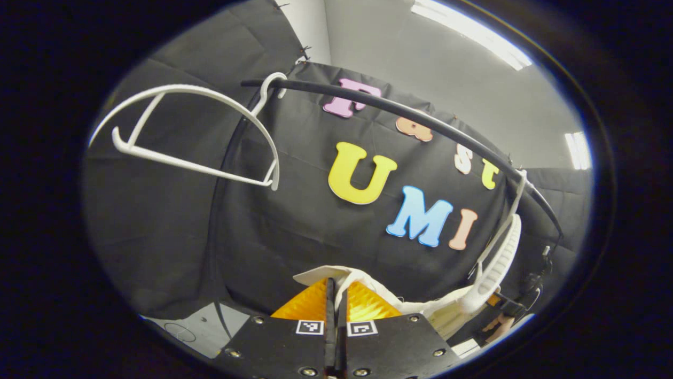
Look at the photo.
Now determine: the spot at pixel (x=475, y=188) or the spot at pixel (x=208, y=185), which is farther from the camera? spot at pixel (x=475, y=188)
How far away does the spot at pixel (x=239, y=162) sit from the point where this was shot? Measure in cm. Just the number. 82.3
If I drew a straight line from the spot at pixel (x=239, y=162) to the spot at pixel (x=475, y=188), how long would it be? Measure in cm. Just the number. 146.4
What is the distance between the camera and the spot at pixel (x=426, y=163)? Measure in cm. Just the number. 86.1
